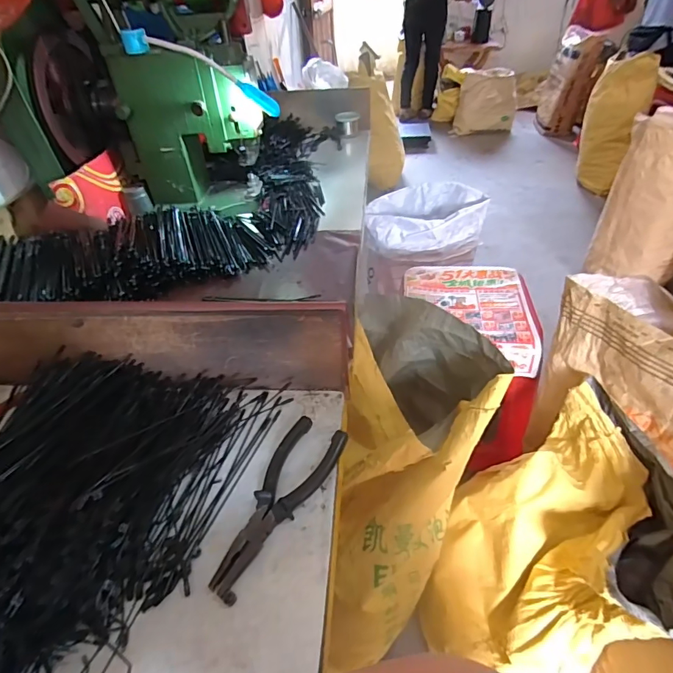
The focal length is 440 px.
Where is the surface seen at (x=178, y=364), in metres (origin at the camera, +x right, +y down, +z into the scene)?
(-0.196, 0.035, 0.550)

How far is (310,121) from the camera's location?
1.342m

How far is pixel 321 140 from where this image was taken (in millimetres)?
1258

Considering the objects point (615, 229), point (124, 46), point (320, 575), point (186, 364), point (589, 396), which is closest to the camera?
point (320, 575)

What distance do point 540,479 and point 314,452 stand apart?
0.512m

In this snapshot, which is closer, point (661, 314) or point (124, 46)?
point (124, 46)

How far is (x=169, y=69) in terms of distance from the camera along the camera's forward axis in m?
0.780

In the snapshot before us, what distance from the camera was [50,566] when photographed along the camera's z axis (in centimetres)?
35.9

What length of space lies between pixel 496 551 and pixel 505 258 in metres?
1.858

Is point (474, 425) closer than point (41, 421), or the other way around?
point (41, 421)

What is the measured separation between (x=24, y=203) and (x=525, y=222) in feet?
8.303

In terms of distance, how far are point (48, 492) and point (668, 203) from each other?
203.7cm

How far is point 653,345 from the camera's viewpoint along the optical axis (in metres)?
0.758

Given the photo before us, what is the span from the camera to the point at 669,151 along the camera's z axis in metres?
1.570

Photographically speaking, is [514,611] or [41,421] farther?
[514,611]

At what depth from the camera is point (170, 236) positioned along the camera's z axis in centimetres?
78.1

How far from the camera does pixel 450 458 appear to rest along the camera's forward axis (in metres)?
0.590

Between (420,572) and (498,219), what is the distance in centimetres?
230.2

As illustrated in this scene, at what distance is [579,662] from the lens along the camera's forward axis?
75.1 cm

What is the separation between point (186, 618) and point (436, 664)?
8.38 inches

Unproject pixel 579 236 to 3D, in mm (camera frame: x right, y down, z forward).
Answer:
(1308, -540, 2387)

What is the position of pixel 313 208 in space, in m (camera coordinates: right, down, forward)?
(-0.049, -0.269, 0.932)

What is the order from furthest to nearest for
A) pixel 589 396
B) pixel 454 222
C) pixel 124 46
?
pixel 454 222 → pixel 589 396 → pixel 124 46
